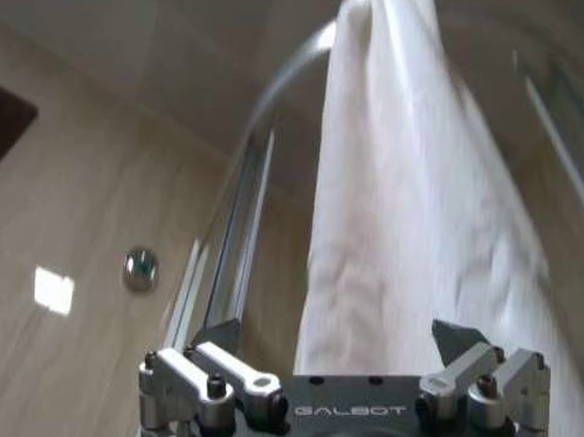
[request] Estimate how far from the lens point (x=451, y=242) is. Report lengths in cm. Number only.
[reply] 28.7
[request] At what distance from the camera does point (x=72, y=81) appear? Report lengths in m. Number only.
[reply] 1.342
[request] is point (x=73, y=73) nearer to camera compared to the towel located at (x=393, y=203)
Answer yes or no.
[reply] No.
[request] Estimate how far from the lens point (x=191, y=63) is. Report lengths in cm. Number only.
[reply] 132.0
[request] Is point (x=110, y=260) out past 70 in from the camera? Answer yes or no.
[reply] No.
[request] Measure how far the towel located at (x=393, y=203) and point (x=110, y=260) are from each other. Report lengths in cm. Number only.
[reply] 95.7
